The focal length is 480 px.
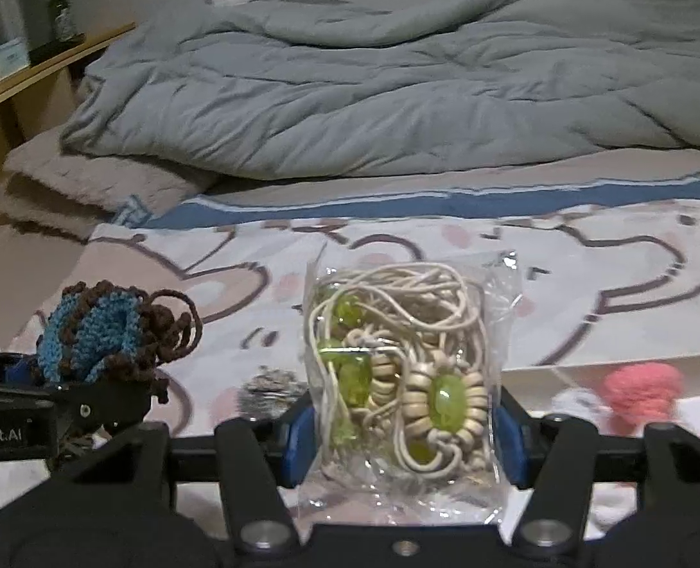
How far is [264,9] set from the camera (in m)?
0.978

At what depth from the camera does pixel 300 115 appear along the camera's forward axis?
78.7cm

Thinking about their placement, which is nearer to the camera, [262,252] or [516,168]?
[262,252]

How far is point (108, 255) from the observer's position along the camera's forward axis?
0.666 meters

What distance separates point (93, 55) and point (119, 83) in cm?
57.7

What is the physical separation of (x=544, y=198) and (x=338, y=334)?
555 mm

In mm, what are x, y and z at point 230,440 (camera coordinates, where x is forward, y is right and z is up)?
(87, -24, -30)

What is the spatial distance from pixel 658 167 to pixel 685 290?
1.063ft

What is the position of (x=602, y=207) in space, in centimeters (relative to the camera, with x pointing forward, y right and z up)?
(55.1, 32.5, 10.0)

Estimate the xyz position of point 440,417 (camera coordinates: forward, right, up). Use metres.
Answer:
(0.119, 0.023, -0.035)

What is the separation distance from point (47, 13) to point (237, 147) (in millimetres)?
1056

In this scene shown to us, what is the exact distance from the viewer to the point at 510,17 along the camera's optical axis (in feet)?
2.914

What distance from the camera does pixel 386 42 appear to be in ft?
3.112

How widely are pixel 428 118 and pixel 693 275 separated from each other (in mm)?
483

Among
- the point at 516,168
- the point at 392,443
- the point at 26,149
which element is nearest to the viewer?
the point at 392,443

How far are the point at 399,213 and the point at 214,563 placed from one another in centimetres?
61.1

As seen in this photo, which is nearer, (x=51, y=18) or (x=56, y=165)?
(x=56, y=165)

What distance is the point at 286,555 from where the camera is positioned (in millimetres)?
54

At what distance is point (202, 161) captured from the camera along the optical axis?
0.795 m

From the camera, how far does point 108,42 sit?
1.114 meters

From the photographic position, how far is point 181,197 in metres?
0.829

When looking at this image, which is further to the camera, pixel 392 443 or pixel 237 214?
pixel 237 214

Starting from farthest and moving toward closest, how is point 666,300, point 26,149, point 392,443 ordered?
point 26,149
point 666,300
point 392,443
